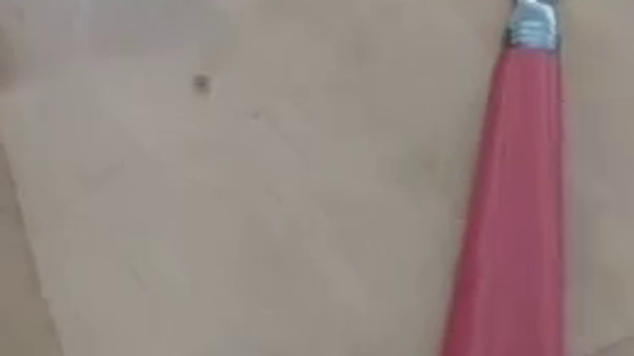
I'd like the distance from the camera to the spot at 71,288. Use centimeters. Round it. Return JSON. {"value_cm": 10}
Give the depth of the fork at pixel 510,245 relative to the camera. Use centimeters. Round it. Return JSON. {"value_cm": 9}
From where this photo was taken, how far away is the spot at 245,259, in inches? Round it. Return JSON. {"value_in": 4}
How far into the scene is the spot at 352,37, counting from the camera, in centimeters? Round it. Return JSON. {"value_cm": 12}
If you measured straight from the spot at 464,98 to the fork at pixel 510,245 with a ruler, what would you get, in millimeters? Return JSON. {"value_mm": 28}
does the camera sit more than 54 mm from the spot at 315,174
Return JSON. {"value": true}
